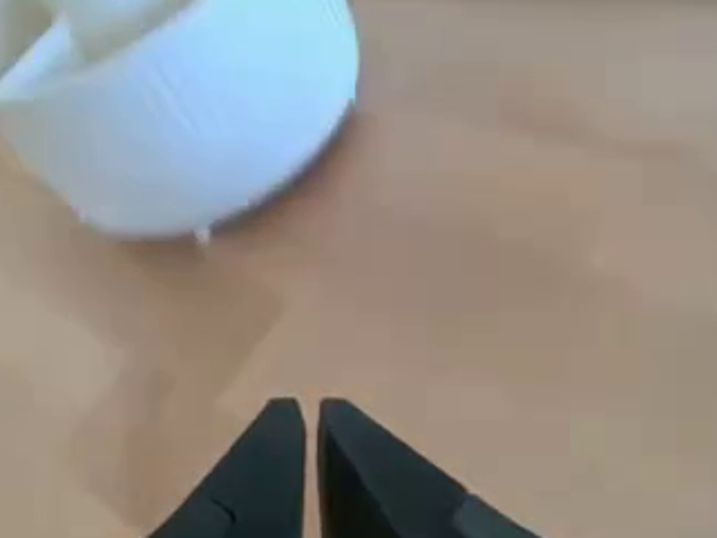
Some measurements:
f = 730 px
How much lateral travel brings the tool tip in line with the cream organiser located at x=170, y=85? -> left: 39mm
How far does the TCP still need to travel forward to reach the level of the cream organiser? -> 157mm
